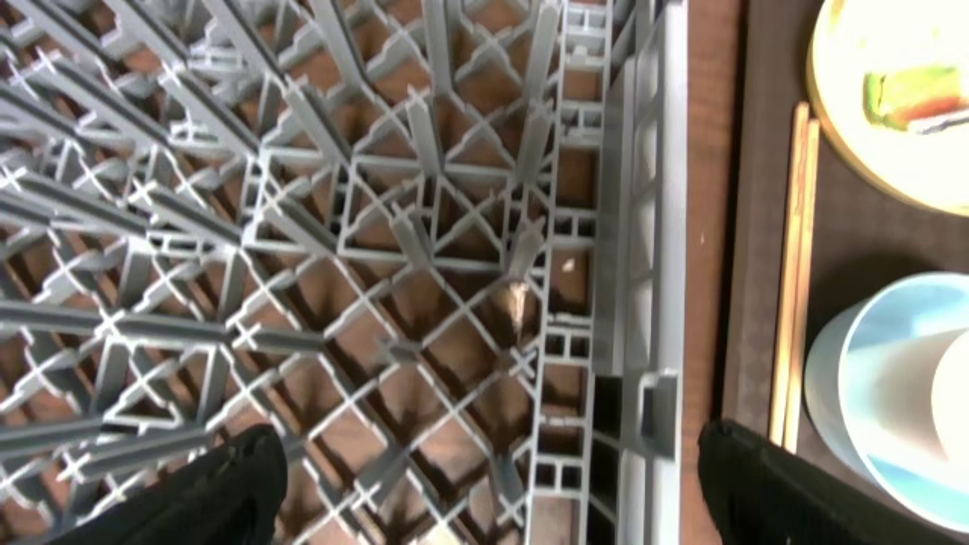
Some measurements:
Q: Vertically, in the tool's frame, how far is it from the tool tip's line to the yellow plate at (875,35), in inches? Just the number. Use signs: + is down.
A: -2.8
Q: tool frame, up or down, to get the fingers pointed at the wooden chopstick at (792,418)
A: down
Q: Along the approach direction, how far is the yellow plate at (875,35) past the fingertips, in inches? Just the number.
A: 10.3
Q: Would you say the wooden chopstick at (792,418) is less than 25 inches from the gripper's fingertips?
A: Yep.
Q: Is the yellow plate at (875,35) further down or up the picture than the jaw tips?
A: Up.
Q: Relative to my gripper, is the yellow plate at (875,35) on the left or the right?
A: right
